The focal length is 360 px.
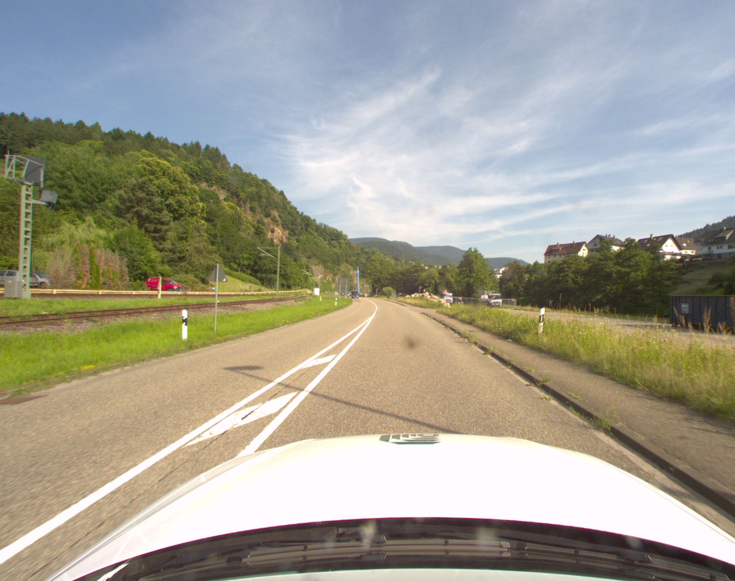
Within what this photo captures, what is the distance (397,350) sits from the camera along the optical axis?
415 inches

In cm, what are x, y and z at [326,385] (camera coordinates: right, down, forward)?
(-68, 166, 657)

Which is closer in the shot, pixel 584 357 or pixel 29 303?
pixel 584 357

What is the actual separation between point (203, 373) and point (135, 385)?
3.92 feet

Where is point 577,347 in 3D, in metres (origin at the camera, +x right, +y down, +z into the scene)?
(4.50, 1.19, 7.31)

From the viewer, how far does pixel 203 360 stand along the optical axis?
31.8ft

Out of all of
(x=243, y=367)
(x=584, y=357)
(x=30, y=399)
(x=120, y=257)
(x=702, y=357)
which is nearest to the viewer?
(x=702, y=357)

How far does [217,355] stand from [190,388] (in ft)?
12.0

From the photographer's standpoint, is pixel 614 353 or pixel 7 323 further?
pixel 7 323

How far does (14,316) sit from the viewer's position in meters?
14.2

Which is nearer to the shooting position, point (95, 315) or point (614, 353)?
point (614, 353)

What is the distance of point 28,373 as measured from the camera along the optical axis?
727 cm

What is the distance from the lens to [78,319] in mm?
13499

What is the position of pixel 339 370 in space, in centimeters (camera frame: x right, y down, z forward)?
(-55, 169, 787)

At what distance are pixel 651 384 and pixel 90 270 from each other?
140 ft

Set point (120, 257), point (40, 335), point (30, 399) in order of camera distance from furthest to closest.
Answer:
point (120, 257) → point (40, 335) → point (30, 399)

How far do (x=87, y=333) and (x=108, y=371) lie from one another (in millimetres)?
4874

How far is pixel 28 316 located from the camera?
13.3 metres

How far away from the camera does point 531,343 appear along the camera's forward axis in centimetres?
1001

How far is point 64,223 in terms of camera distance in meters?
48.3

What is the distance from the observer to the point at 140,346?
34.2 feet

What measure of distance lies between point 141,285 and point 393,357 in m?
42.5

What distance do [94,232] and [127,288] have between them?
52.3ft
